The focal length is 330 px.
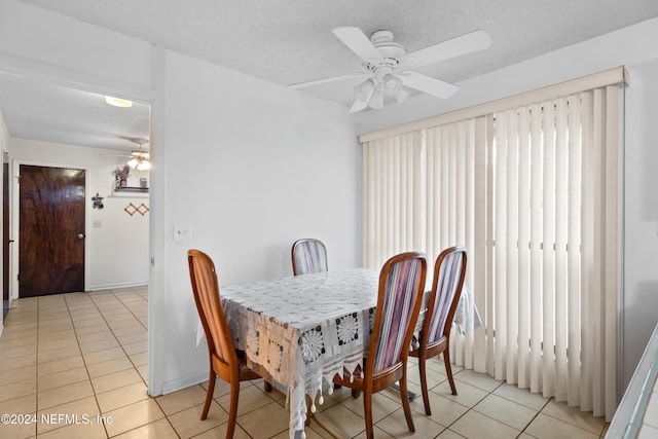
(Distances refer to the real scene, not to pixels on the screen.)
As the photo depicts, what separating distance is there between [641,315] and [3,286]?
21.2ft

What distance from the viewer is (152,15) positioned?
2.01m

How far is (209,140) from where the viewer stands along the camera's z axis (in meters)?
2.63

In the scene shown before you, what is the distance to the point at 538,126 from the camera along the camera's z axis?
238 cm

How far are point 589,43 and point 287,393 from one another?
9.30ft

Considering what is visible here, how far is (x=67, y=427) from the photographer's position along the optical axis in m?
1.95

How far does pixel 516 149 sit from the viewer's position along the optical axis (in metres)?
2.51

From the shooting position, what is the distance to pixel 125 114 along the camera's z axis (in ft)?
12.4

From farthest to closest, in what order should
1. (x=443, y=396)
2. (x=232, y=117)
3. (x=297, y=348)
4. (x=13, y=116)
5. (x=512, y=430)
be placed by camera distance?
(x=13, y=116)
(x=232, y=117)
(x=443, y=396)
(x=512, y=430)
(x=297, y=348)

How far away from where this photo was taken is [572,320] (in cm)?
222

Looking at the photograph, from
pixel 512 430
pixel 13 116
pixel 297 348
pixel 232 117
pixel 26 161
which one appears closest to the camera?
pixel 297 348

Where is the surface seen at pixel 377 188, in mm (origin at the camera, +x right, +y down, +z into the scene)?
(524, -331, 3561)

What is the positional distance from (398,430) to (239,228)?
1.85 m

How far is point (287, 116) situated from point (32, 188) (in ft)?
14.6

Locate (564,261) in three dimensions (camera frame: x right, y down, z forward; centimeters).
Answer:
(162, 29, 227)

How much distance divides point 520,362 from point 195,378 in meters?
2.44

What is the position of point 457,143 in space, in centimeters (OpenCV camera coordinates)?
(111, -66, 286)

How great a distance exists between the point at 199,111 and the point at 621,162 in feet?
9.57

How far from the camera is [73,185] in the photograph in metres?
5.28

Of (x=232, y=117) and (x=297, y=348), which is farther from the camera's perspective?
(x=232, y=117)

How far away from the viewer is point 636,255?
2037 mm

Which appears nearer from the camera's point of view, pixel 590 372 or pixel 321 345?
pixel 321 345

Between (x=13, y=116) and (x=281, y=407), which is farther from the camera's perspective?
(x=13, y=116)
